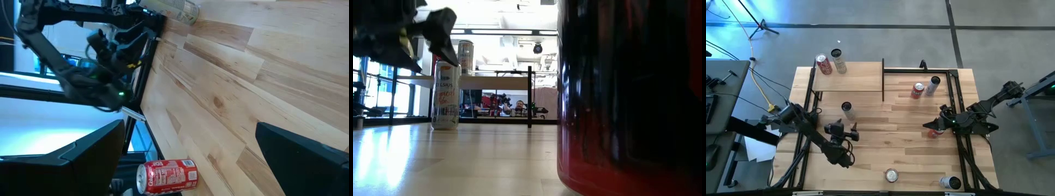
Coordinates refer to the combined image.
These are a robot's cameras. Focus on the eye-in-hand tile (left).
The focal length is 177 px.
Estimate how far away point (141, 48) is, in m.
0.419
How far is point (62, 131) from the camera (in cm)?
297.3
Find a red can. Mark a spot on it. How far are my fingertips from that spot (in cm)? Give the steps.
Where the fingertips would meet: at (193, 128), depth ≈ 10.9 cm
Red can: at (165, 175), depth ≈ 34.8 cm
Ahead = object depth - fingertip depth = 34.8 - 10.9 = 23.9 cm
Right of the fingertips ≈ -3.2 cm
Down from the fingertips ≈ 13.4 cm
Distance = √(ahead² + right² + down²) = √(23.9² + (-3.2)² + 13.4²) = 27.6 cm
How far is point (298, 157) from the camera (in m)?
0.076
